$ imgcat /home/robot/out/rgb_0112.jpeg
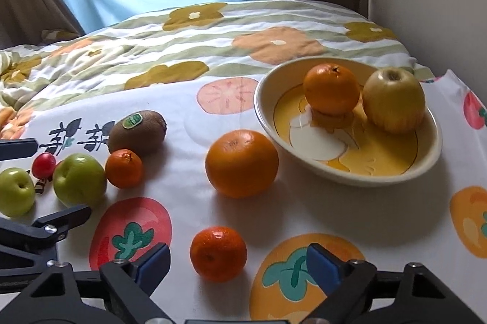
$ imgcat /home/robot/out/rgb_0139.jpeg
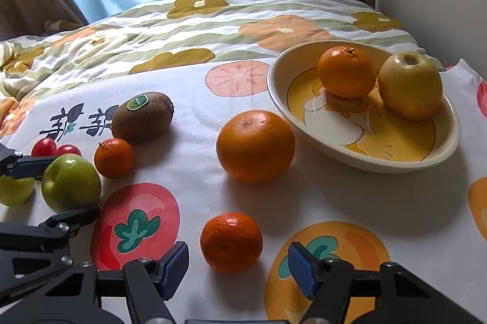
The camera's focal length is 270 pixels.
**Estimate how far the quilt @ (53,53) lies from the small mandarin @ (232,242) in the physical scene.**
119.5 cm

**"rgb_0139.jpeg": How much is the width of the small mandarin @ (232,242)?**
3.4 cm

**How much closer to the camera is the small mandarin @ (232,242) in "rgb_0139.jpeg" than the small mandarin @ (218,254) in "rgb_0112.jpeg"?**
3.1 cm

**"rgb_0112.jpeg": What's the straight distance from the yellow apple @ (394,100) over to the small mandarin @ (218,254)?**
21.0 cm

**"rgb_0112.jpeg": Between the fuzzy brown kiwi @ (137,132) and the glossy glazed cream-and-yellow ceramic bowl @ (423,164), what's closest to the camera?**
The glossy glazed cream-and-yellow ceramic bowl

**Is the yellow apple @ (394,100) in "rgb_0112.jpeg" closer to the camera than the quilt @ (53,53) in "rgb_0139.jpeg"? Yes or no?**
Yes

